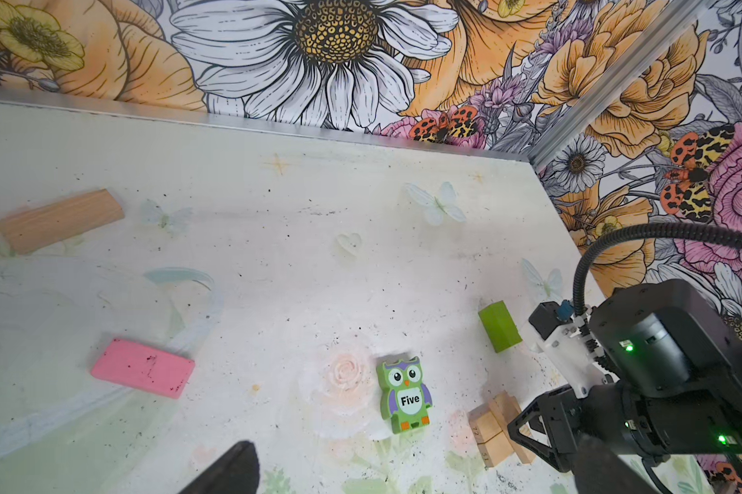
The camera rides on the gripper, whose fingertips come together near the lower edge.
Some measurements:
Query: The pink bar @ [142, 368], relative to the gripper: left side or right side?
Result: Looks like left.
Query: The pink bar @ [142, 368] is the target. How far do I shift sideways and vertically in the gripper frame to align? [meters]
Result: It's 0.218 meters left and 0.093 meters down.
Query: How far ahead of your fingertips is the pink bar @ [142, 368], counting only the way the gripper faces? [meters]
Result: It's 0.144 meters.
